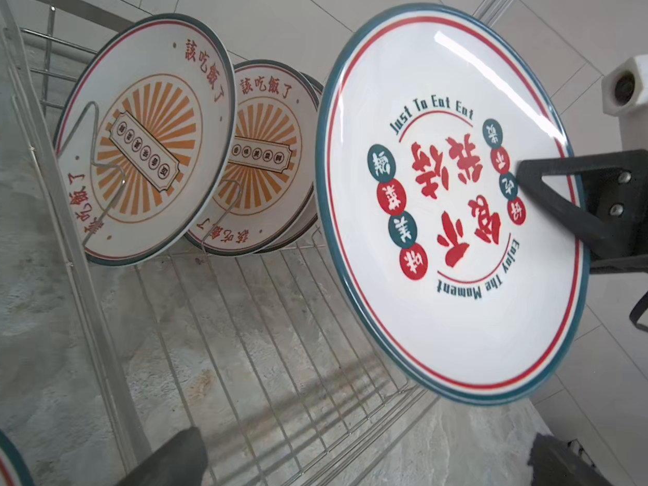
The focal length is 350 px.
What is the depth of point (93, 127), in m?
0.284
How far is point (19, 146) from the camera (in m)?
0.301
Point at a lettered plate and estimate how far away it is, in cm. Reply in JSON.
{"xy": [264, 192], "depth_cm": 33.1}
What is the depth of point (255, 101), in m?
0.348
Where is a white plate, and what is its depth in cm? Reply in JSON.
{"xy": [464, 274], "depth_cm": 19.5}
